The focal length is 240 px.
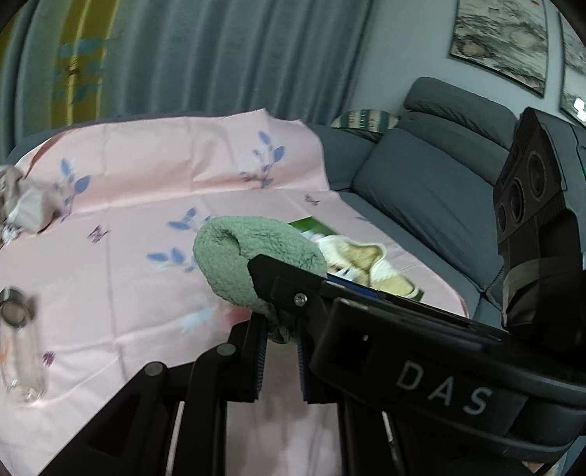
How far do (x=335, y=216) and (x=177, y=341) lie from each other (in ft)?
1.80

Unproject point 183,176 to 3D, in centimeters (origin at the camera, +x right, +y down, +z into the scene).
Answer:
(-29.8, -17.0, 58.8)

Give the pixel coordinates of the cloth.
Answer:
(228, 270)

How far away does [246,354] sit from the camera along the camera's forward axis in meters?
0.07

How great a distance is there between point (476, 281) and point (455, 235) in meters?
0.18

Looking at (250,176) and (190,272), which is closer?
(190,272)

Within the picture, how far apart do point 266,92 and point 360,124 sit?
0.50 m

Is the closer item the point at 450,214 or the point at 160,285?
the point at 160,285

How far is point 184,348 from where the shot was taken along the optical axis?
0.26 metres

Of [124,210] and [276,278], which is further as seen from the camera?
[124,210]

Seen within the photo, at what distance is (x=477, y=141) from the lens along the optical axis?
2.305 feet

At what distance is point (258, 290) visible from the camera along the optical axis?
92 mm

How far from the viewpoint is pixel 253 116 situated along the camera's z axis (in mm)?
663

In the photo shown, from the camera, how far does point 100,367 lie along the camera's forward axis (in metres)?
0.19

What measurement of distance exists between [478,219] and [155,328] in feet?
3.03

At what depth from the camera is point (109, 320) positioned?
249 mm

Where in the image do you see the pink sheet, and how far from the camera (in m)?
(130,285), 0.311 m

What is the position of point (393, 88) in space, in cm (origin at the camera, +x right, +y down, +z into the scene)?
(59.9, -89.0, 111.9)

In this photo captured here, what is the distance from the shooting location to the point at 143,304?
0.963 ft
